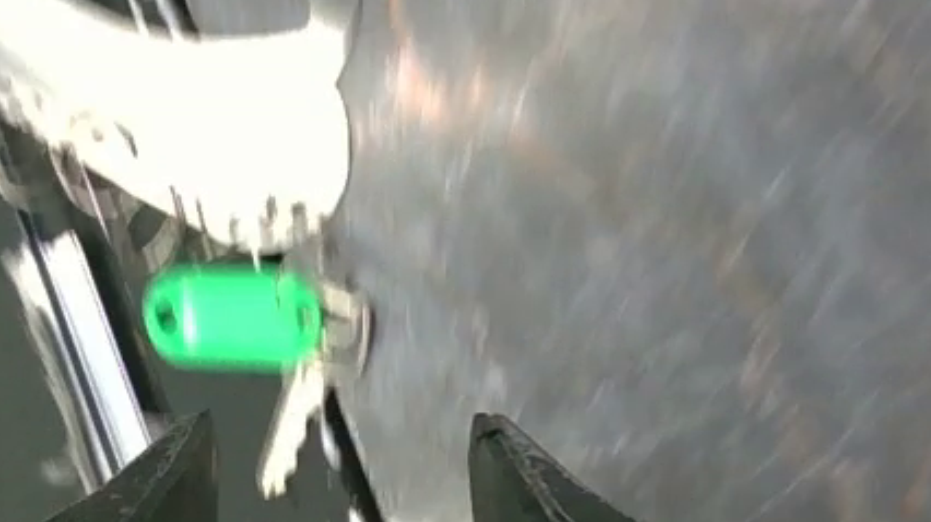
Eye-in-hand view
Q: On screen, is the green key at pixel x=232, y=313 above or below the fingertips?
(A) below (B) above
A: (B) above
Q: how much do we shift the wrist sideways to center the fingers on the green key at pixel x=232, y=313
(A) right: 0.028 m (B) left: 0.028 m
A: (B) left: 0.028 m
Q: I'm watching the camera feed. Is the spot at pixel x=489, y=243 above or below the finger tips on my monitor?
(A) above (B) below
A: (A) above
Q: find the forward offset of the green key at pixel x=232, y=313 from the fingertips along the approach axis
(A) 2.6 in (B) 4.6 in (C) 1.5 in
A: (A) 2.6 in
